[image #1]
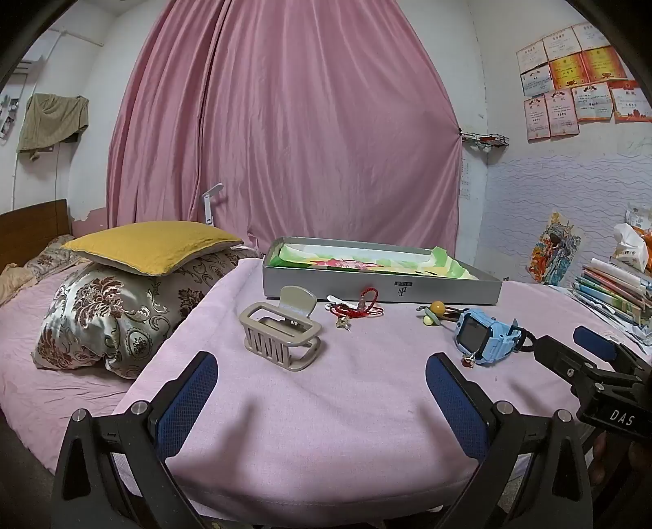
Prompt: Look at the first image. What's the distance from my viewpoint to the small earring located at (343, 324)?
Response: approximately 237 mm

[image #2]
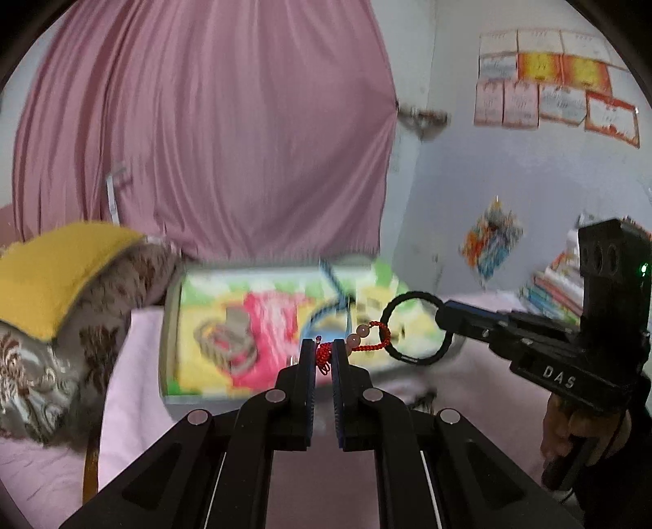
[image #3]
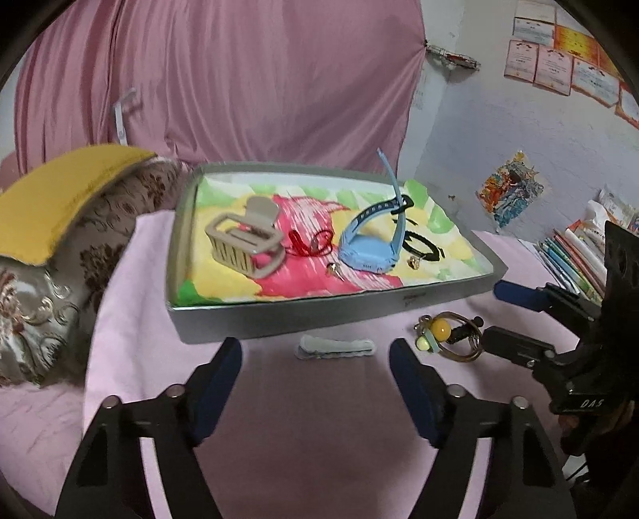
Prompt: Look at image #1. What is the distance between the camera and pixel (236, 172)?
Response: approximately 1337 mm

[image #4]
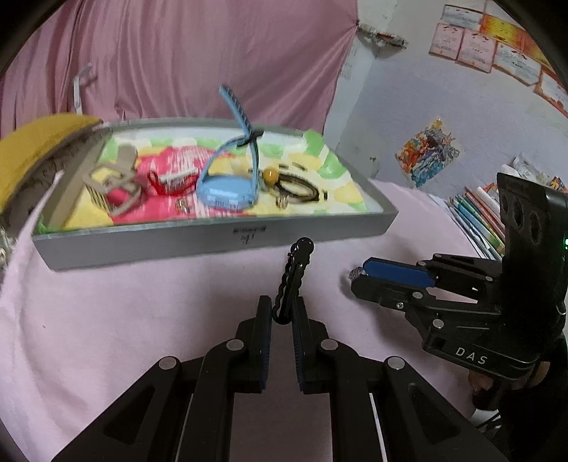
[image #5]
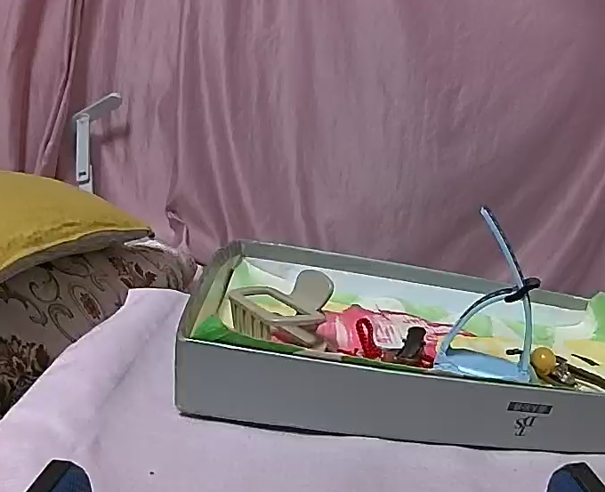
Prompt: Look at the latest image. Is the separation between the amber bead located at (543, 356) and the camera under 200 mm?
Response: no

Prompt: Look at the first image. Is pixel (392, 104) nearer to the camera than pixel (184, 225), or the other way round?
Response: pixel (184, 225)

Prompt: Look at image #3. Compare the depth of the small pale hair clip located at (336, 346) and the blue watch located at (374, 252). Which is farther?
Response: the blue watch

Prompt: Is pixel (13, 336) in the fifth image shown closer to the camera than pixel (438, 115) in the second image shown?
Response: yes

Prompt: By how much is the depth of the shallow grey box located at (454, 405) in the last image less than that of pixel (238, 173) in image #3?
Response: 71 mm

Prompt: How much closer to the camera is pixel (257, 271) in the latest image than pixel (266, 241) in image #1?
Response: 1028 mm

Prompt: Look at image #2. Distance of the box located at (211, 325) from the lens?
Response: approximately 237 mm

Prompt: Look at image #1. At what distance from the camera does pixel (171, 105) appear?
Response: approximately 1107 mm

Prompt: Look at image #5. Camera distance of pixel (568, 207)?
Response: approximately 1361 mm

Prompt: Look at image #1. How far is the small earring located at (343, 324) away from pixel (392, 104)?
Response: approximately 1481 mm

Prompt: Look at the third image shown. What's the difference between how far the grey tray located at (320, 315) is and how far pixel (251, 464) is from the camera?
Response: approximately 58 mm

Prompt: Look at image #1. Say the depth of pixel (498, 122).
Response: approximately 1072 mm

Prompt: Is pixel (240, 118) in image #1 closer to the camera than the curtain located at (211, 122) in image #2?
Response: no

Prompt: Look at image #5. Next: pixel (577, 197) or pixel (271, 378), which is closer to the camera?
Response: pixel (271, 378)

